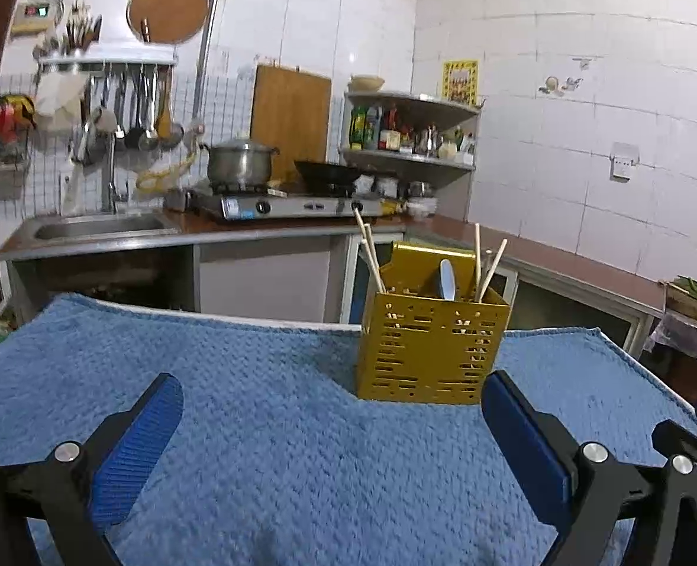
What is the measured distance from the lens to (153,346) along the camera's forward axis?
0.42 m

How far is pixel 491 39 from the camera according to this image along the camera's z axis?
1.60 metres

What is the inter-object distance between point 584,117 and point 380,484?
1795mm

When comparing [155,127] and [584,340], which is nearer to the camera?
[584,340]

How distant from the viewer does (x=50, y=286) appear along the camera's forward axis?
810 mm

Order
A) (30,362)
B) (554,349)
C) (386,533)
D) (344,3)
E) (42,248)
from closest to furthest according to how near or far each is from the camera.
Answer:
1. (386,533)
2. (30,362)
3. (554,349)
4. (42,248)
5. (344,3)

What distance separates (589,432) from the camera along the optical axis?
0.35m

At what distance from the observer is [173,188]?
1374mm

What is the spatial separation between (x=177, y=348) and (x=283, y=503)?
0.26 metres

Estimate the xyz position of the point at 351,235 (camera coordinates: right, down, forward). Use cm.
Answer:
(1.3, -18.0, 138.7)

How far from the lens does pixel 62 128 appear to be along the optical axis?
94.3cm

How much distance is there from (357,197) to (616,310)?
112.7 cm

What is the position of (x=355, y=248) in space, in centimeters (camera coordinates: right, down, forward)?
(2.7, -13.3, 141.8)

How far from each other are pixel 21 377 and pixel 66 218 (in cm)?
105.3

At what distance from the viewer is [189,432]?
0.30m

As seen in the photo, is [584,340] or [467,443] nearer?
[467,443]

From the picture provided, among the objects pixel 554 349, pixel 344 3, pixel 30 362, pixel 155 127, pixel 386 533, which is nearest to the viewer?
pixel 386 533

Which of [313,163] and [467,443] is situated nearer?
[467,443]

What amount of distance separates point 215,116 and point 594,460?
1.69 metres

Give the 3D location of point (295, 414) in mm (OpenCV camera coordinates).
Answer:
(-53, 135, 356)

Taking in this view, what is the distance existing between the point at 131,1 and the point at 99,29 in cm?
18.4

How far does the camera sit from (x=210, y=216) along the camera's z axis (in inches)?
49.11

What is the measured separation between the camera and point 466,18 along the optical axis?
66.06 inches
